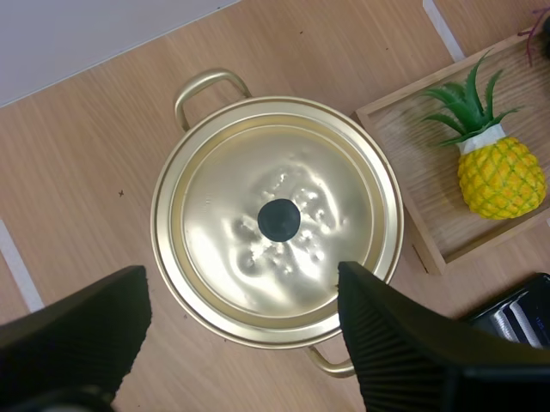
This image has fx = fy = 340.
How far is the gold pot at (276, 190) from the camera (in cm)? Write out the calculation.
Real size ≈ 16.9 cm
Edge pixels: (230, 338), (314, 102)
Size in the image = √((314 - 230)² + (338 - 102)²) = 251 px
Depth = focal length × real size / size in the image = 340 × 16.9 / 251 = 22.9 cm
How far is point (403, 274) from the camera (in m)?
0.304
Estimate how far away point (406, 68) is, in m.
0.321
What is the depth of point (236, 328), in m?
0.220
